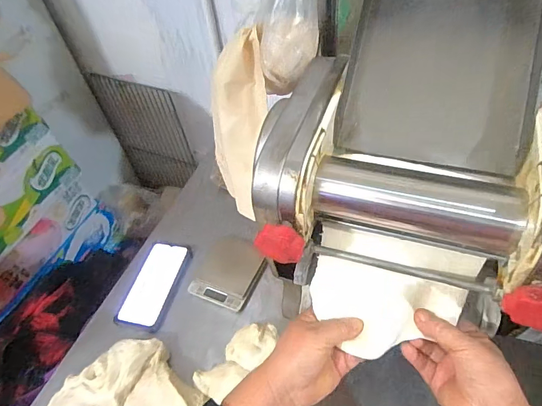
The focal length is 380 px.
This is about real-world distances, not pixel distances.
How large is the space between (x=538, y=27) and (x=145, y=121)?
1097 millimetres

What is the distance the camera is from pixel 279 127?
0.379 m

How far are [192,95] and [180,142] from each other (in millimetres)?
215

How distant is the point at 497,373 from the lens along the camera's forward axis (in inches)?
13.00

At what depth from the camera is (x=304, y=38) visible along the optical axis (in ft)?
1.418

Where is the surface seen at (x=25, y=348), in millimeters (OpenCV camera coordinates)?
(-498, 297, 789)

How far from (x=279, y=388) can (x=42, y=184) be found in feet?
2.393

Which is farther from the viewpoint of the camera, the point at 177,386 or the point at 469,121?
the point at 177,386

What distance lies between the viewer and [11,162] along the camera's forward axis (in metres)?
0.762

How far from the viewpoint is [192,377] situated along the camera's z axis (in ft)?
1.838

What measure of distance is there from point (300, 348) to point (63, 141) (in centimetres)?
101.5

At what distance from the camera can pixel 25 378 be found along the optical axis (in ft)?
2.631

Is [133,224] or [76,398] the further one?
[133,224]

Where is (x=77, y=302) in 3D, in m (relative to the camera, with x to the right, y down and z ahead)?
(-0.499, 0.259, 1.001)

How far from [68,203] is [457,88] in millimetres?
865

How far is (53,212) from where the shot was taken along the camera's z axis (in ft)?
2.908

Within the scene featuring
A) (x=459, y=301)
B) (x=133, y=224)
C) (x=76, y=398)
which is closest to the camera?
(x=459, y=301)

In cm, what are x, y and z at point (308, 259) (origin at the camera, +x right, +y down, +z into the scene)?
(4.6, 7.0, 47.1)

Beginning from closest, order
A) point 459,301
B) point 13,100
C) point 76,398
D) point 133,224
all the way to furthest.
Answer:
1. point 459,301
2. point 76,398
3. point 13,100
4. point 133,224

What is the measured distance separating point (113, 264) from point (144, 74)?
54.1 centimetres

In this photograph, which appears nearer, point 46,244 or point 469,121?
point 469,121

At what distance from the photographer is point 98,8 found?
3.271 feet

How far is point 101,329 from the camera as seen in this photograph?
0.637 m
